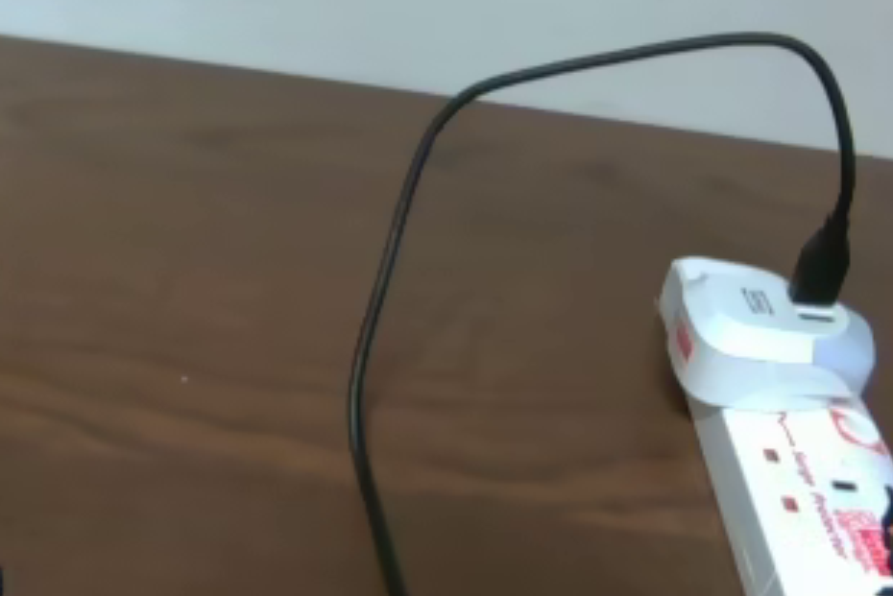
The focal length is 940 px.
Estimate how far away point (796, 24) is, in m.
0.58
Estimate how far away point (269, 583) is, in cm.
28.6
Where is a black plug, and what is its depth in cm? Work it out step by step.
Location: (819, 277)
Edge pixels: (809, 304), (839, 214)
Size in pixels = √((839 - 809)² + (304 - 214)²) = 95 px
True size ≈ 3.5 cm
Distance from the camera = focal length · true size / size in pixels = 940 · 3.5 / 95 = 34.6 cm
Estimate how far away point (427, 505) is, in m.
0.32
